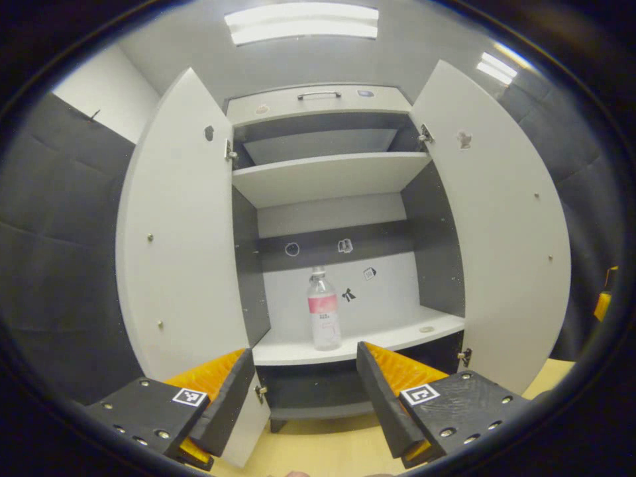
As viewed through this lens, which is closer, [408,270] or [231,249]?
[231,249]

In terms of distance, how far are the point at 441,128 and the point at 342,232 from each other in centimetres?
47.1

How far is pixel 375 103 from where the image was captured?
19.34 inches

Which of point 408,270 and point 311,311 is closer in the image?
point 311,311

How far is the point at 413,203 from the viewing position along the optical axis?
2.089 feet

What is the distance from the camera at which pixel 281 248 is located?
0.68m

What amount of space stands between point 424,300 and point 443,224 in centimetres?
30.3

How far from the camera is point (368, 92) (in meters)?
0.50

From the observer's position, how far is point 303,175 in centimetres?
51.7

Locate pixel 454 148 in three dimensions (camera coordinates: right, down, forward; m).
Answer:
(0.305, -0.223, 0.352)

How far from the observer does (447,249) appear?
471 mm

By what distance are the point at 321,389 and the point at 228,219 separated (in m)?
0.58

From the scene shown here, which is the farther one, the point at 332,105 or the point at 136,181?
the point at 332,105

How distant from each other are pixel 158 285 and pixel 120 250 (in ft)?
0.21

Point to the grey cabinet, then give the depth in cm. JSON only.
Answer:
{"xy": [331, 175], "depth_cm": 54.1}

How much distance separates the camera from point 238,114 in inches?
19.64

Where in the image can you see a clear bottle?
(323, 311)

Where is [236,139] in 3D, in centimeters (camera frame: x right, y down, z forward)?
(-24.1, -34.5, 54.4)

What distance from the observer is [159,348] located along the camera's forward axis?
14.6 centimetres
